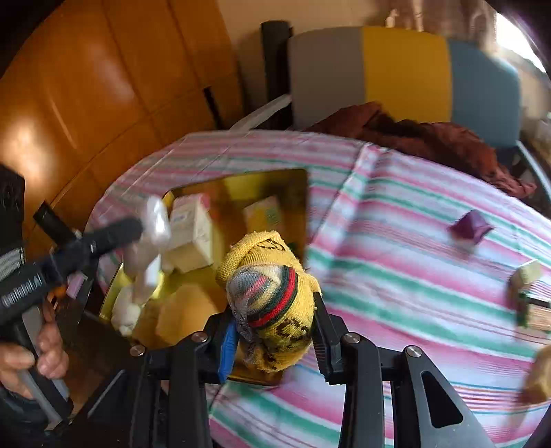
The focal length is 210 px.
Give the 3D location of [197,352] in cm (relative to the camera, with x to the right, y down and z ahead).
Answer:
(-2.9, 4.2, 6.9)

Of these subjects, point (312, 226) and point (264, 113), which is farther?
point (264, 113)

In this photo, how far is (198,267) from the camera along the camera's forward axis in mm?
286

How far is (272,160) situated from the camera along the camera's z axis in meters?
0.43

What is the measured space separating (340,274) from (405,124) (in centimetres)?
48.0

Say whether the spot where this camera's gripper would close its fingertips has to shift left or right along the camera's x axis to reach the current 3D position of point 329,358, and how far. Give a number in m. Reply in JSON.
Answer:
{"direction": "right", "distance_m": 0.021}

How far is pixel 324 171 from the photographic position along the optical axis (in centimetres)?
36.6

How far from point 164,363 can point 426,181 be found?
42.3 centimetres

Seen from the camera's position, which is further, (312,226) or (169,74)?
(169,74)

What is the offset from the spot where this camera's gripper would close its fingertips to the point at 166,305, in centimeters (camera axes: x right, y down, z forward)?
(-10.3, 2.4, 4.6)

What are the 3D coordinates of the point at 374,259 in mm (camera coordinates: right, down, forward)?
(121, 22, 236)

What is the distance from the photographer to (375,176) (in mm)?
338

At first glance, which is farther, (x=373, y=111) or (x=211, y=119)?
(x=211, y=119)

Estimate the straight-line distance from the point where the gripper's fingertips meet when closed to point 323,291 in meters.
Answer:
0.12

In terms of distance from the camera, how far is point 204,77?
0.92 metres

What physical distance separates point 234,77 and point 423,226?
145.4cm

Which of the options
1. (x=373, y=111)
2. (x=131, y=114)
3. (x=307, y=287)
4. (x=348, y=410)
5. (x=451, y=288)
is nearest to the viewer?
(x=348, y=410)

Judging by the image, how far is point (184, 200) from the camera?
357 millimetres

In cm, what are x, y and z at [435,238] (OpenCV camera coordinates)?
(22.2, -0.4, 23.1)

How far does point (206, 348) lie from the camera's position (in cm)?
7.4

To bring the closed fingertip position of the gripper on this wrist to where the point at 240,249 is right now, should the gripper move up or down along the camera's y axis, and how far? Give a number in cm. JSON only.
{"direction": "up", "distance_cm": 3.2}

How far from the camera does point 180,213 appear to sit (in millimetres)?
303

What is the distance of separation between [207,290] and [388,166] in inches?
14.68

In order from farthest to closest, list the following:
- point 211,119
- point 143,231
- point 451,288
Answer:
point 211,119, point 451,288, point 143,231

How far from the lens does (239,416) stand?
15.8 centimetres

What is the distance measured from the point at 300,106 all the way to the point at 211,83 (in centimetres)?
59.5

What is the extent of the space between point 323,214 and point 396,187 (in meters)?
0.14
